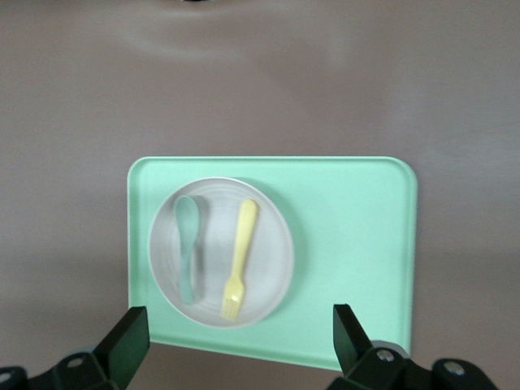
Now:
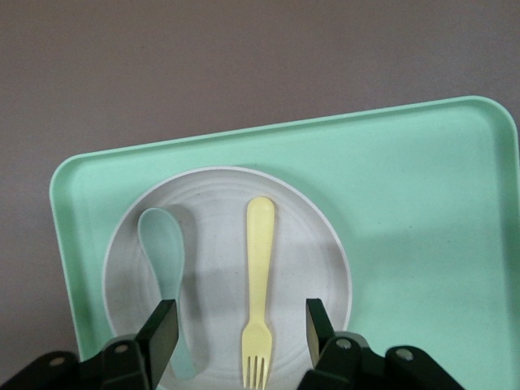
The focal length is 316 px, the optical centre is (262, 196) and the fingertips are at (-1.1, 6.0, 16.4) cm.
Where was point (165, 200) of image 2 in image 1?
[192, 192]
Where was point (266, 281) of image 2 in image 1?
[244, 253]
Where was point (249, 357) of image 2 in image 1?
[227, 299]
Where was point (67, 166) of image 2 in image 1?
[140, 163]
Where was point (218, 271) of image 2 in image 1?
[217, 241]
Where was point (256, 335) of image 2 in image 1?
[233, 286]
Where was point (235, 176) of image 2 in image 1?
[235, 184]
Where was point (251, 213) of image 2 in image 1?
[242, 208]
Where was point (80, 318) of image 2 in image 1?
[132, 255]
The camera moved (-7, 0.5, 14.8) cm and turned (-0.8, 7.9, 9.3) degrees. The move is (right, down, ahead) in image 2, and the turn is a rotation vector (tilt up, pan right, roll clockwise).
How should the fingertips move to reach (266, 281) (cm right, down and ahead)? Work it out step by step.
Same point in image 1: (244, 253)
Lens distortion: small
Corrected for the turn = (244, 253) rotated by (0.8, -7.9, -9.3) degrees = (209, 255)
Disparity in x = 209 - 266 = -57 px
Pixels from centre = 209 - 262 = -53 px
Depth = (focal length * move right - pixels from centre * move ahead) / disparity = (316 * (-7) - (-53) * 14.8) / (-57) = (-2212 - (-784.4)) / (-57) = -1427.6 / (-57) = 25.0 cm
Right of the camera = (x - centre x) * depth / focal length = (266 - 262) * 25.0 / 316 = 0.3 cm
Down from the camera = (y - centre y) * depth / focal length = (281 - 196) * 25.0 / 316 = 6.7 cm
From the fingertips = (right, down, depth) - fingertips = (0.3, 6.7, 25.0) - (-1.1, 6.0, 16.4) = (1.4, 0.7, 8.6) cm
If I closed now, would that point be between the fingertips? no
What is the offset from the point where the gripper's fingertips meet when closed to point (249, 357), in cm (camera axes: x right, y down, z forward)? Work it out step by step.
Same point in image 1: (227, 299)
Lens distortion: small
Corrected for the turn = (227, 299) rotated by (0.8, -7.9, -9.3) degrees = (200, 304)
Disparity in y = 304 - 357 = -53 px
Pixels from centre = 304 - 196 = 108 px
Depth = (focal length * move down - pixels from centre * move ahead) / disparity = (316 * 0.5 - 108 * 14.8) / (-53) = (158 - 1598.4) / (-53) = -1440.4 / (-53) = 27.2 cm
Right of the camera = (x - centre x) * depth / focal length = (249 - 262) * 27.2 / 316 = -1.1 cm
Down from the camera = (y - centre y) * depth / focal length = (357 - 196) * 27.2 / 316 = 13.9 cm
From the fingertips = (right, down, depth) - fingertips = (-1.1, 13.9, 27.2) - (-1.1, 6.0, 16.4) = (0.0, 7.9, 10.8) cm
If I closed now, would that point be between the fingertips? no
